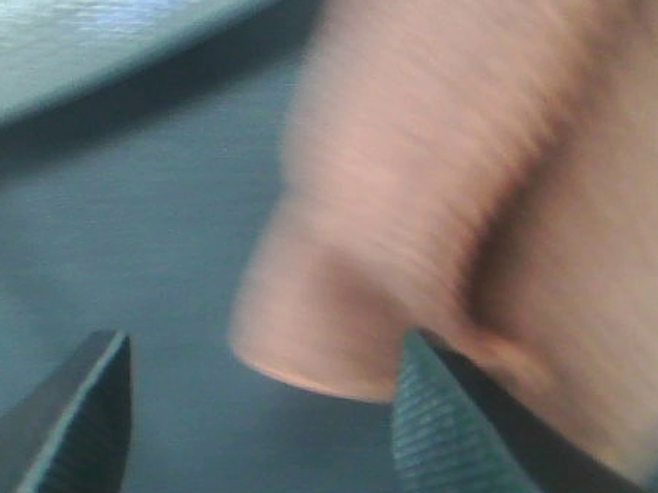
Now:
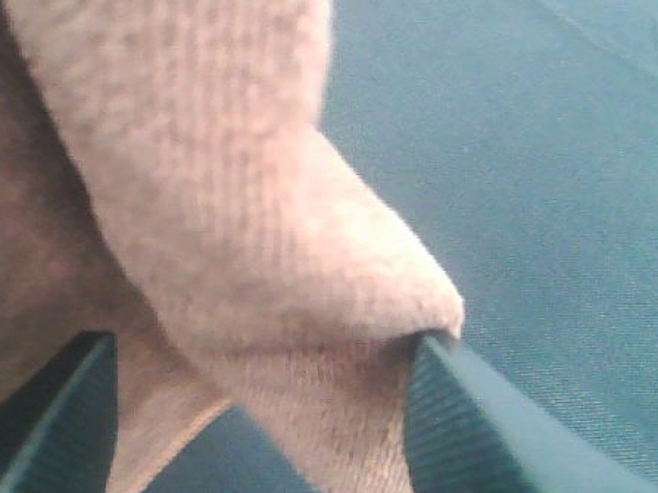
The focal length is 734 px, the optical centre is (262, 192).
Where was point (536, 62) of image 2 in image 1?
out of view
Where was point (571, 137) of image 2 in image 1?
out of view
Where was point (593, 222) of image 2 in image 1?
out of view
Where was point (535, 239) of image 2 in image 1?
out of view
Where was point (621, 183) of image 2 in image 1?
out of view
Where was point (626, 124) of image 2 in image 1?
out of view
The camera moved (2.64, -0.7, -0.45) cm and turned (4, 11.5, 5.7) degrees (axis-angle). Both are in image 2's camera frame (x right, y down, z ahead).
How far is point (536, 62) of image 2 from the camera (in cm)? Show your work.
Same point in image 1: out of view, so can't triangulate
Depth by eye ≈ 48.9 cm
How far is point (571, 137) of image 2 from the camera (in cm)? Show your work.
Same point in image 1: out of view, so can't triangulate
Depth by eye ≈ 45.3 cm
